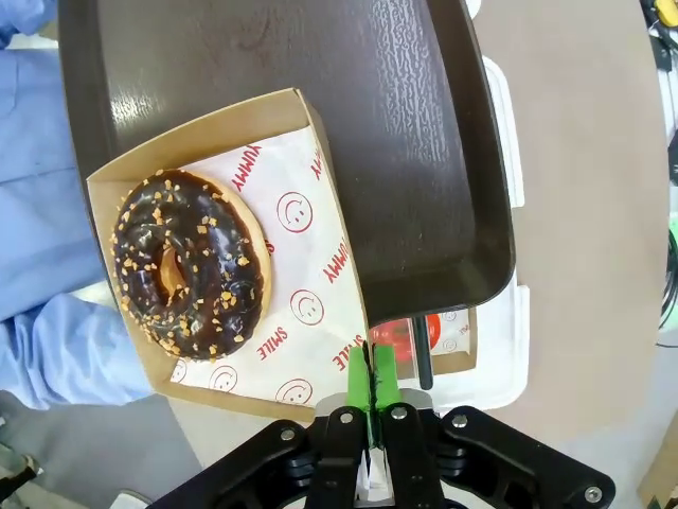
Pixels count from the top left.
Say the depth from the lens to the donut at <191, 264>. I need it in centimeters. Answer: 14.8 centimeters
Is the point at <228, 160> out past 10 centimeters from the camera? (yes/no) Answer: Yes
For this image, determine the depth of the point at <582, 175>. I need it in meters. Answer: 0.401 meters
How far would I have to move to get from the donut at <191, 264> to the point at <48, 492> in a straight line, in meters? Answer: 4.596 meters
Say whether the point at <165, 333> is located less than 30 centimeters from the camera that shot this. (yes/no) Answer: Yes
